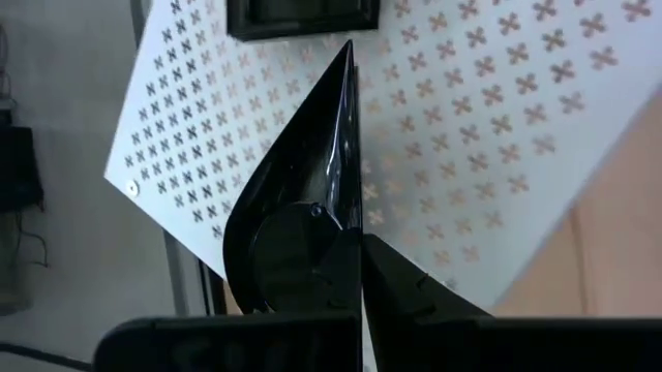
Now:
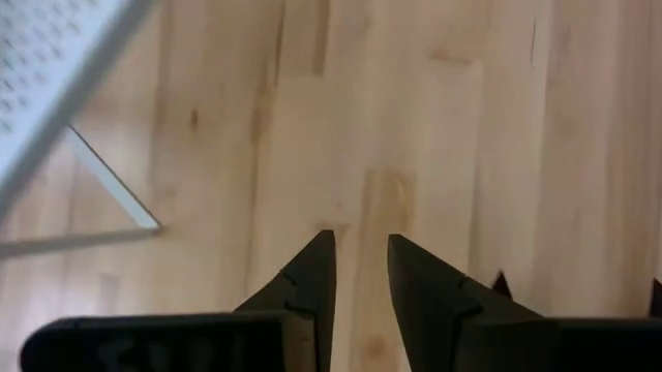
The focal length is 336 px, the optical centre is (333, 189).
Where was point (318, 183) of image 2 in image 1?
out of view
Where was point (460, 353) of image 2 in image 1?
on the gripper
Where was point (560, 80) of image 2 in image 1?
out of view
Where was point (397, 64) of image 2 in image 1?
out of view
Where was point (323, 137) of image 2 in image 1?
out of view
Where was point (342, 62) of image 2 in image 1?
out of view
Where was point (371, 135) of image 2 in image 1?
out of view
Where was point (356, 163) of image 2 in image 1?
out of view
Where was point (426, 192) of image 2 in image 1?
out of view
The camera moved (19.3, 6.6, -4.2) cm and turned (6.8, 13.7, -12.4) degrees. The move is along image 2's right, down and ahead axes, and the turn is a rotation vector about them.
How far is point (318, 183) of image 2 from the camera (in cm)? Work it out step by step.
In image 1: out of view, so can't triangulate
Depth ≈ 30.6 cm
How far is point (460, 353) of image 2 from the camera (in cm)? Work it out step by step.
In image 1: it moves with the camera, so can't triangulate
Depth ≈ 5.9 cm
